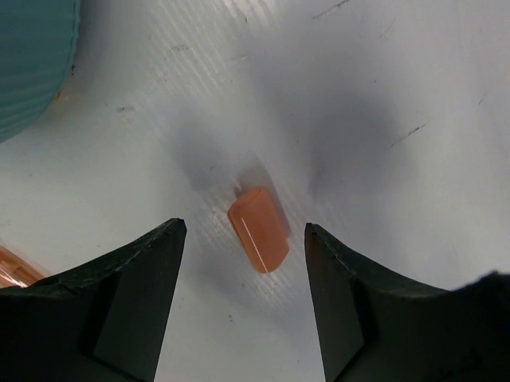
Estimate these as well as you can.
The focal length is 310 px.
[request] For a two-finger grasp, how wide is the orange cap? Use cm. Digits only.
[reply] 2.4
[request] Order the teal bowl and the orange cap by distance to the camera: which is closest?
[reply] teal bowl
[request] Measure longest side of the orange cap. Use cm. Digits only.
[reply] 4.1
